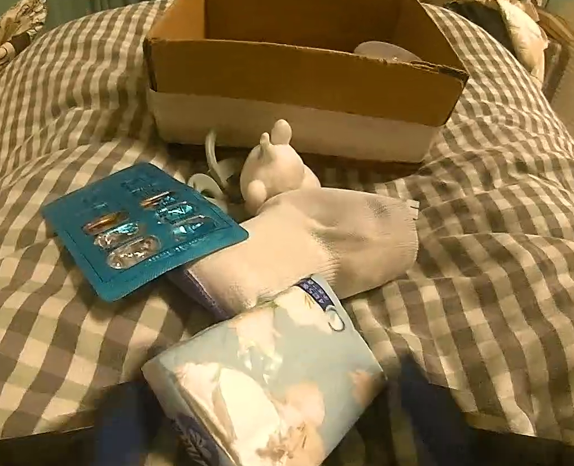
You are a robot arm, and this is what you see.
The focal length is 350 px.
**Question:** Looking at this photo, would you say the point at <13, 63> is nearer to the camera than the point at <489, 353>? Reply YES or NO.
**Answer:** NO

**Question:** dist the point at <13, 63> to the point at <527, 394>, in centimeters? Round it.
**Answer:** 55

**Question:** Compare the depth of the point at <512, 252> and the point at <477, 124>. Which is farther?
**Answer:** point at <477, 124>

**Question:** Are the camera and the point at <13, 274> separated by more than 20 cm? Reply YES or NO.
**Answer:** NO

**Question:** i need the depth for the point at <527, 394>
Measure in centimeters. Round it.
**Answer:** 11

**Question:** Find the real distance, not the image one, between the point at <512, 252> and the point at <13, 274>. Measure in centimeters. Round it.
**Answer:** 24

